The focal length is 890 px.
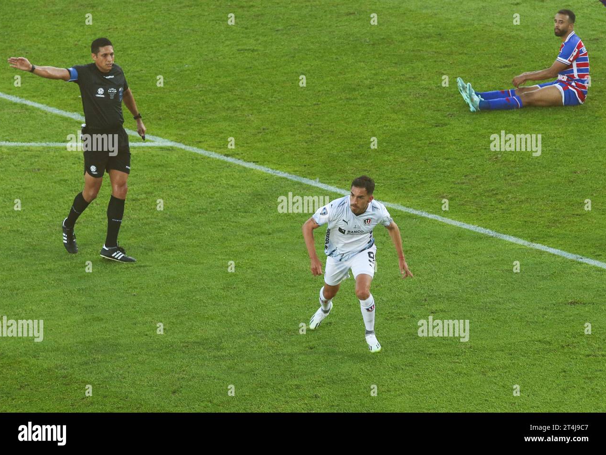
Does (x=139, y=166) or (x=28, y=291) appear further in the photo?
(x=139, y=166)

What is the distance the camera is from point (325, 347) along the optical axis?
9.33 m

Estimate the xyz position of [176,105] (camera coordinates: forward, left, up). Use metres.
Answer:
(17.06, 2.42, 2.33)

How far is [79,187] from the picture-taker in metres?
13.8

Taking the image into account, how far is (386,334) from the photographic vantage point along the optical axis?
9539mm

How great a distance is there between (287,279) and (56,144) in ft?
20.8

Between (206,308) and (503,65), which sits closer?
(206,308)

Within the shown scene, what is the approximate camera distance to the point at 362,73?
18.0 m

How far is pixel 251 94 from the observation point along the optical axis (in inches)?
683

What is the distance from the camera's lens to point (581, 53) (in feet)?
50.1

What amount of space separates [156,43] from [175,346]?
39.0 feet

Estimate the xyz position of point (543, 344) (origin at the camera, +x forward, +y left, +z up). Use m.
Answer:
(9.16, -2.47, -1.20)

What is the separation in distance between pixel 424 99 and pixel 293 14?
17.3 ft

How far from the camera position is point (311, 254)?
8828 mm

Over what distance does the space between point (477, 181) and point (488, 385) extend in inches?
234

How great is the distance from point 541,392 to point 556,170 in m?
6.57

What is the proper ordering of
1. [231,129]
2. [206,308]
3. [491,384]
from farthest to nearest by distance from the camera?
1. [231,129]
2. [206,308]
3. [491,384]

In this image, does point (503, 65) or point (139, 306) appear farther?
point (503, 65)

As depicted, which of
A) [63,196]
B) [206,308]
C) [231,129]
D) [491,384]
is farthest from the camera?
[231,129]

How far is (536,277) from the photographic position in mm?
10773

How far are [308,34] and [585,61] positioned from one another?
21.6 ft

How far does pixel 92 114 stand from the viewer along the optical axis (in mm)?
11259

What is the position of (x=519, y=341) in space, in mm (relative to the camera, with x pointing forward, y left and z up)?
(9265, -2253, -1178)
